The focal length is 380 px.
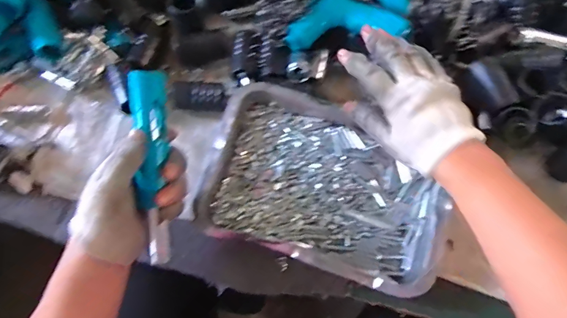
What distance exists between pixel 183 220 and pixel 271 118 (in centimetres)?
15.3

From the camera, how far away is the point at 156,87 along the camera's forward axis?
1.059 ft

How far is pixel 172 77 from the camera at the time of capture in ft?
1.515

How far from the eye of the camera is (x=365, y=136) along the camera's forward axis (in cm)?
43.4

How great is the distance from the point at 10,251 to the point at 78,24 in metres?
0.732

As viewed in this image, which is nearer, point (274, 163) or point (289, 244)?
point (289, 244)

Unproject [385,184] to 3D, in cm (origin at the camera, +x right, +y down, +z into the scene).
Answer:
(11.3, 2.8, 41.9)

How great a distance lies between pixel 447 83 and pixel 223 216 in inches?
10.28

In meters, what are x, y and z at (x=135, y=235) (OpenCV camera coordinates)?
(-0.131, 0.067, 0.333)

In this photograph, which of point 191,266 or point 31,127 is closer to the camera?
point 191,266

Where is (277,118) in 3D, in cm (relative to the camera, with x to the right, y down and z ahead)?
(-0.7, -4.7, 44.4)

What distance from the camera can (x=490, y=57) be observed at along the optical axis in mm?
418

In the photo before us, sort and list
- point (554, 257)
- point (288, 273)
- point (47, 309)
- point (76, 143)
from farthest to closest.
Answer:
point (76, 143) > point (288, 273) > point (47, 309) > point (554, 257)

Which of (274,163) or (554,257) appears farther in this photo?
(274,163)

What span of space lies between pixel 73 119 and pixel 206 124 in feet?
0.574

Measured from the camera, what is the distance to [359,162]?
428 mm

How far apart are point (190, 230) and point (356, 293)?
0.188 meters

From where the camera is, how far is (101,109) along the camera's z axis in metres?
0.475

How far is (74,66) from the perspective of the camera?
484 mm

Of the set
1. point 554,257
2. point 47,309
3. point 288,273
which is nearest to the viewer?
point 554,257

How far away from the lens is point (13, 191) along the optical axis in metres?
0.444

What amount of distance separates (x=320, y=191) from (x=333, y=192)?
14mm

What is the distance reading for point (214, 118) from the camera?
452 millimetres
